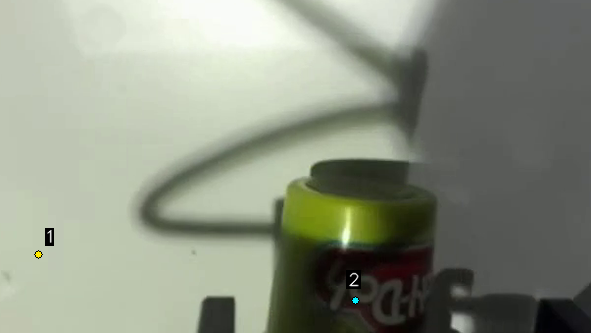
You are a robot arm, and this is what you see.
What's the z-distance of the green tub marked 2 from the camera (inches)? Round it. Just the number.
7

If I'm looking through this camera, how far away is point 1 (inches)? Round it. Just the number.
9

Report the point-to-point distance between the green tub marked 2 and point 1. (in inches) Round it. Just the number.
4

